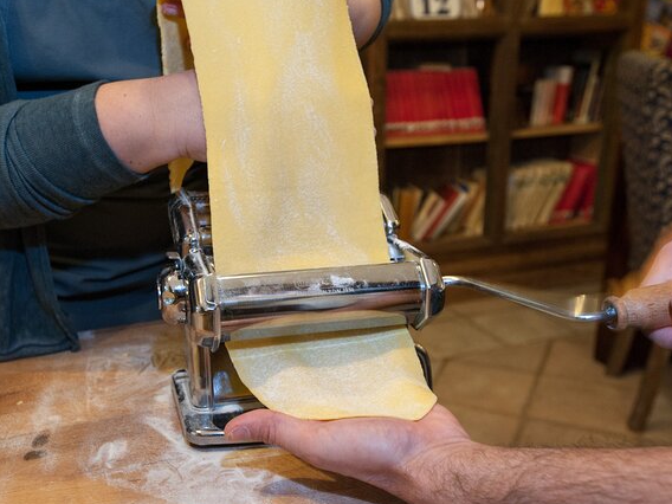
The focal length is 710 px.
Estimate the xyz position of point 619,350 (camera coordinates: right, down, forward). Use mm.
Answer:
(883, 308, 2222)

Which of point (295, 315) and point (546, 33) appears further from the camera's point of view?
point (546, 33)

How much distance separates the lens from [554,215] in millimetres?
2991

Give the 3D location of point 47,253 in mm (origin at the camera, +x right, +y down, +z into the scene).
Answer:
(-368, 2, 912)

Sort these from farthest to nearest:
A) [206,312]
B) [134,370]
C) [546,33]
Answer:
[546,33], [134,370], [206,312]

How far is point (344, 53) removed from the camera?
0.71 meters

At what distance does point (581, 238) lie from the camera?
9.77 feet

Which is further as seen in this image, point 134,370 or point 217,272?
point 134,370

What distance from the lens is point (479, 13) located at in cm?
261

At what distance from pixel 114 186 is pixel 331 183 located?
23 centimetres

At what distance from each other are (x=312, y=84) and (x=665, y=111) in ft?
4.53

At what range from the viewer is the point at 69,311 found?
0.96 m

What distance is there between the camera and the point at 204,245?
0.68 m

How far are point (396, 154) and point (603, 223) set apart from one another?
93cm

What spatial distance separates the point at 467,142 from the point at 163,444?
226 cm

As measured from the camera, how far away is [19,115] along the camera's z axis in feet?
2.30

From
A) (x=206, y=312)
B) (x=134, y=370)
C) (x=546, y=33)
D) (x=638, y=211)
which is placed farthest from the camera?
(x=546, y=33)

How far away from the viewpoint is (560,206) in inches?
118

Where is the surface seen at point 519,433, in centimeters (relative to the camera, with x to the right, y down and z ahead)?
(50, 50, 195)

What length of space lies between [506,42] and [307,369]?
2.19m

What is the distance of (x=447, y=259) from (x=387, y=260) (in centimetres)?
212

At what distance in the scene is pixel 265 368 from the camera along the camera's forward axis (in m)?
0.67

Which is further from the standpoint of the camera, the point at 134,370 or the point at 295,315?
the point at 134,370
